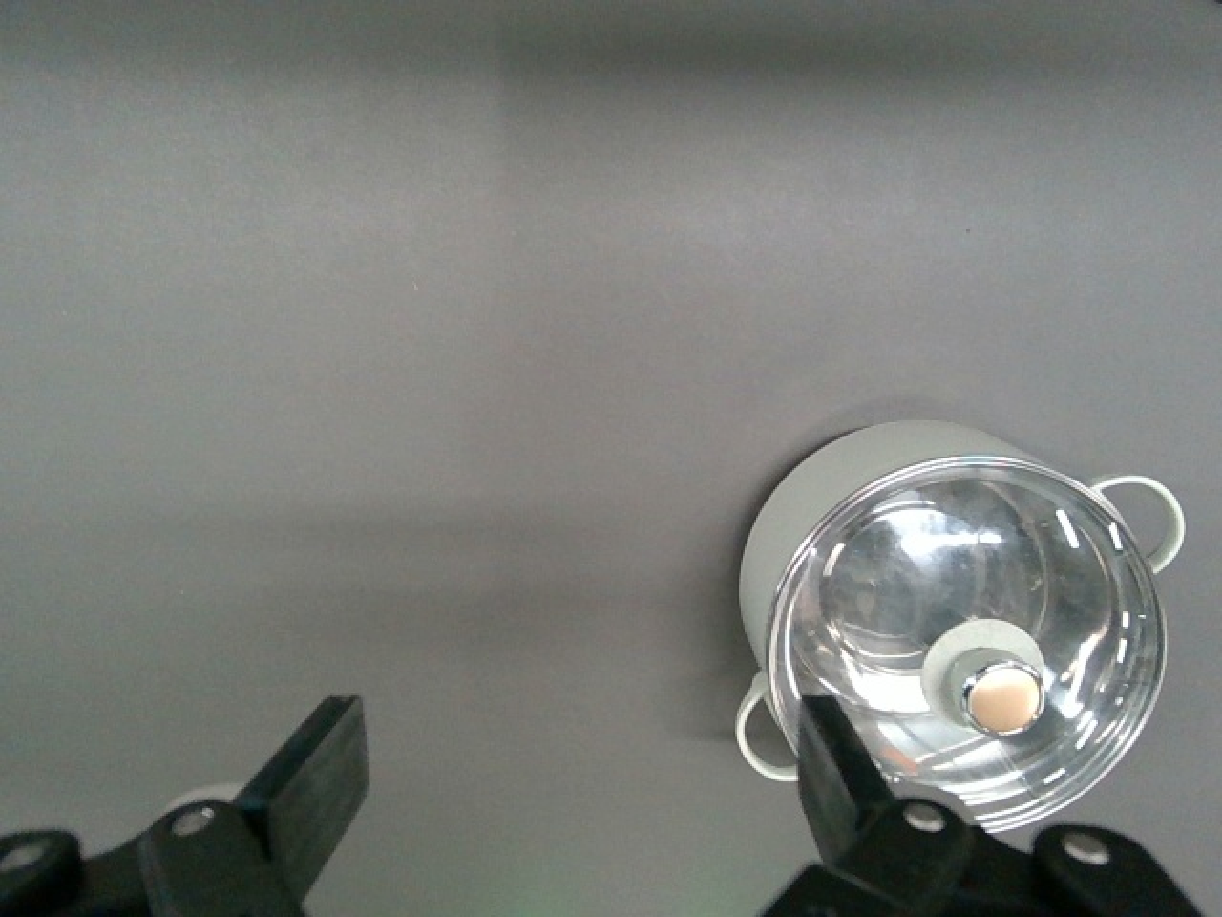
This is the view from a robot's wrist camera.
A gripper closing on the round knob at (1003, 696) needs an opening of about 0.043 m.
In camera coordinates, the round knob at (1003, 696) has a depth of 0.391 m.
